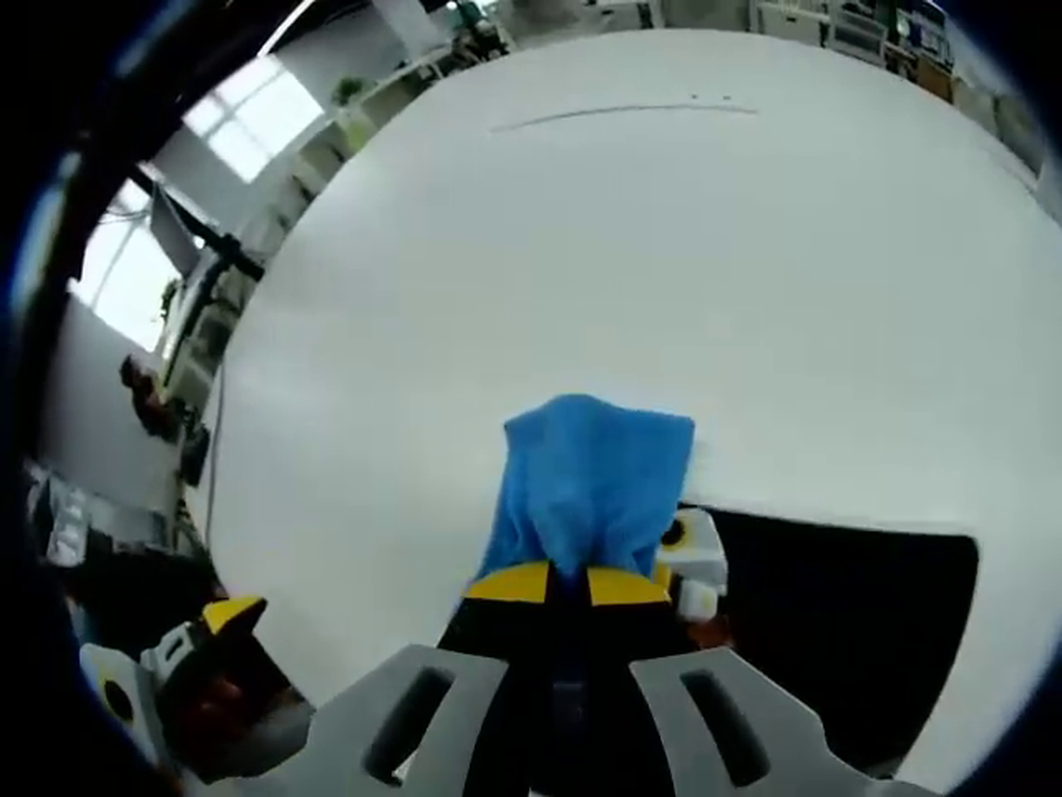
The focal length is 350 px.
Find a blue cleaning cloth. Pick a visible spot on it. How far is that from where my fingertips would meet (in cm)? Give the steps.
Where the fingertips would meet: at (580, 549), depth ≈ 12.8 cm
Blue cleaning cloth: at (594, 469), depth ≈ 11.4 cm
Ahead = object depth − fingertip depth = 11.4 − 12.8 = -1.4 cm
Right of the fingertips ≈ 0.3 cm
Down from the fingertips ≈ -3.5 cm
Distance = √(ahead² + right² + down²) = √((-1.4)² + 0.3² + (-3.5)²) = 3.8 cm
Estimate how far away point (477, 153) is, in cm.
30.4
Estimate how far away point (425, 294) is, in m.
0.232
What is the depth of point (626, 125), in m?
0.244
